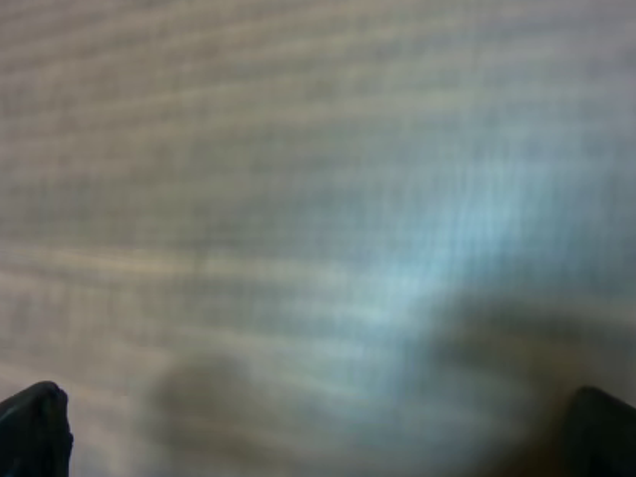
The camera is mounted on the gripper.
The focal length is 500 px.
Estimate, in the real 3D scene, the distance from the point at (401,259) to the point at (31,289). Report lengths in cm. Answer in a sentence.
Answer: The direct distance between the point at (401,259) and the point at (31,289) works out to 10.8 centimeters.
Next, the distance between the point at (427,165) and the point at (274,277). Report lengths in cm. Answer in a sentence.
Answer: From the point at (427,165) to the point at (274,277) it is 4.5 centimeters.
What's the camera's distance to the point at (165,285) in cm? Use a full sentence.
Answer: The camera's distance to the point at (165,285) comes out to 13.1 centimeters.
What's the depth of the point at (274,277) in this frame in cm? Answer in a sentence.
Answer: By my estimate, the point at (274,277) is 12.2 centimeters from the camera.
Is the point at (31,289) or the point at (401,259) the nearer one? Answer in a sentence.
Answer: In this photo, of the point at (31,289) and the point at (401,259), the one closer to the camera is the point at (401,259).
I'd like the distance from the camera to the point at (28,150). Report lengths in cm. Answer in a sentence.
Answer: The point at (28,150) has a depth from the camera of 15.4 centimeters.
Measure the point at (165,285) to the point at (28,150), straight line. Report lengths in cm. Answer in a sentence.
Answer: The distance of the point at (165,285) from the point at (28,150) is about 6.7 centimeters.
Along the viewing direction, how far away is the point at (427,165) in cm? Answer in a sentence.
Answer: The camera sees the point at (427,165) at a depth of 11.4 centimeters.
